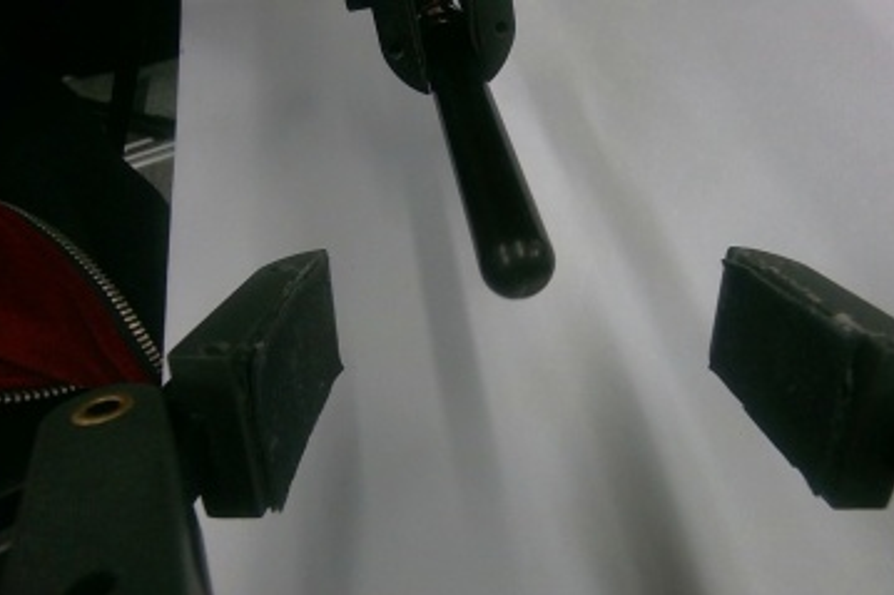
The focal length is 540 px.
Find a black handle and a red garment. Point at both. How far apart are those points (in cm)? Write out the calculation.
Black handle: at (511, 242), depth ≈ 8.3 cm
Red garment: at (46, 339), depth ≈ 16.8 cm
Gap across the image ≈ 14.3 cm
Depth gap = 16.8 - 8.3 = 8.5 cm
Straight-line distance = √(gap across the image² + depth gap²) = √(14.3² + 8.5²) = 16.6 cm
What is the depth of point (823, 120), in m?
0.18
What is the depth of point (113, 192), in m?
0.22
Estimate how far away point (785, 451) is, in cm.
8.4
